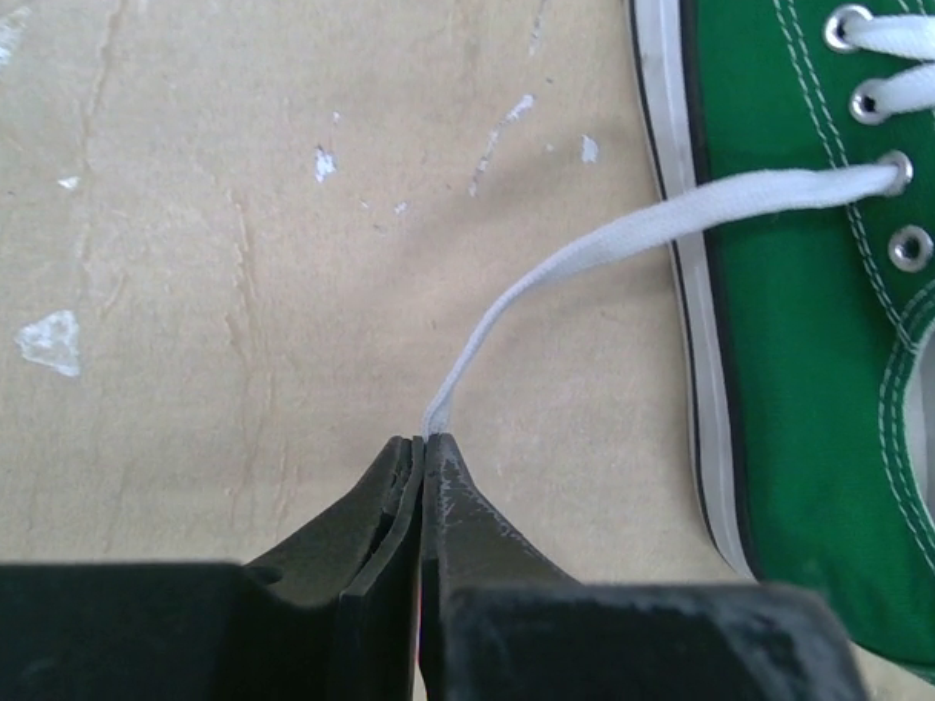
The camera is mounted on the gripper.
Question: To centre the shoe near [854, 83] in the photo, should the camera be panned right or left?
Answer: right

Question: Seen from the wrist camera, should the robot steer its gripper right or left to retreat from the shoe?
Answer: left

Question: If the camera image were accidentally flipped horizontally once, which side of the gripper would the metal eyelet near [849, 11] be on, left or right?
Answer: left

